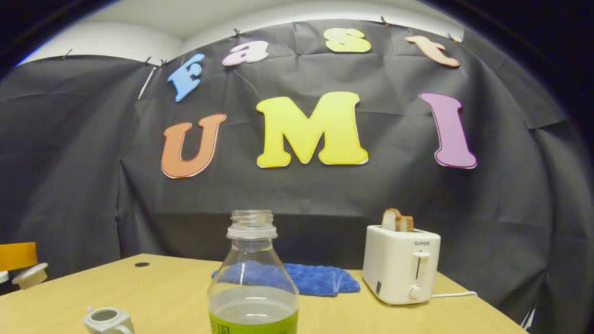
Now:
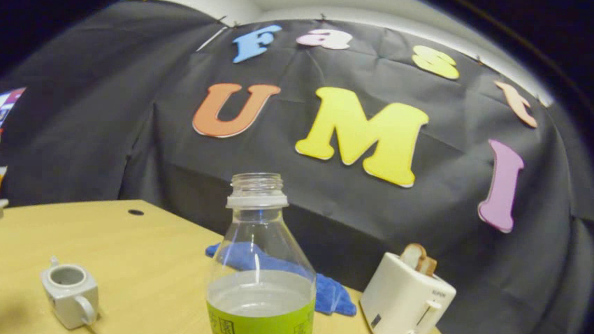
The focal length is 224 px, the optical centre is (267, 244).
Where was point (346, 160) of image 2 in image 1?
[304, 159]
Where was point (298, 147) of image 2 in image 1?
[259, 163]
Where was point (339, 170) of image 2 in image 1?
[300, 170]
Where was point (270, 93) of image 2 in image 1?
[218, 122]
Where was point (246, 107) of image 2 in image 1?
[203, 141]
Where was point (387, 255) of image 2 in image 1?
[369, 228]
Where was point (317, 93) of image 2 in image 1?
[257, 108]
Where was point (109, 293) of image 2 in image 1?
[141, 327]
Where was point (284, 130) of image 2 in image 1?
[242, 151]
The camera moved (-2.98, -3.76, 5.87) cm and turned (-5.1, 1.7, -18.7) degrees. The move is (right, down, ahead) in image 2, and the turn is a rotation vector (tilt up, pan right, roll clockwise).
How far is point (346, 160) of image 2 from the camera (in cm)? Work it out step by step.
In image 1: (304, 159)
Lens distortion: too large to triangulate
Depth by eye: about 53.2 cm
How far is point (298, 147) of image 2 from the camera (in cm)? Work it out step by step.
In image 1: (259, 163)
Lens distortion: too large to triangulate
Depth by eye: about 57.8 cm
